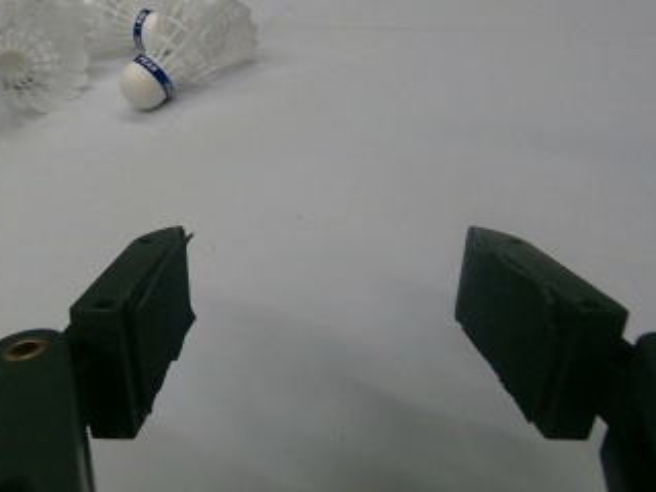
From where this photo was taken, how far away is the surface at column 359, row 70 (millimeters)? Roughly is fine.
253 mm

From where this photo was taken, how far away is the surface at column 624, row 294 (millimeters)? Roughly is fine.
142 mm

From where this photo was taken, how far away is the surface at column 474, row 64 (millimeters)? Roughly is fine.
244 mm

